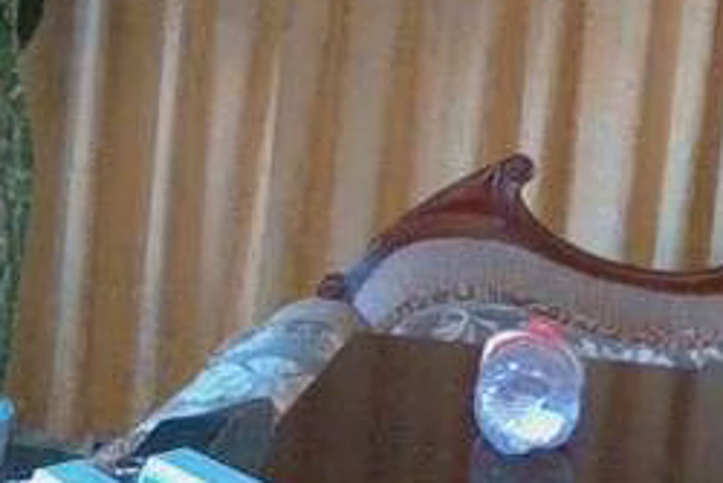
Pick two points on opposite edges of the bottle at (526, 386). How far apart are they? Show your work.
True span ≈ 6.6 cm
Endpoints: (475, 386), (582, 386)
Apparent span = 582 − 475 = 107 px
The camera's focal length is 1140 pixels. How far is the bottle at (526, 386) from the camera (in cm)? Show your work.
Depth = focal length × true span / apparent span = 1140 × 6.6 / 107 = 70.3 cm
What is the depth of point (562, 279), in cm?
209.3
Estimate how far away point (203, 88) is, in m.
2.707
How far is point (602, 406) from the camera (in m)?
0.815
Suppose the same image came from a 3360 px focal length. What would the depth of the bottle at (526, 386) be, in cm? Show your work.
Depth = focal length × true span / apparent span = 3360 × 6.6 / 107 = 207.3 cm
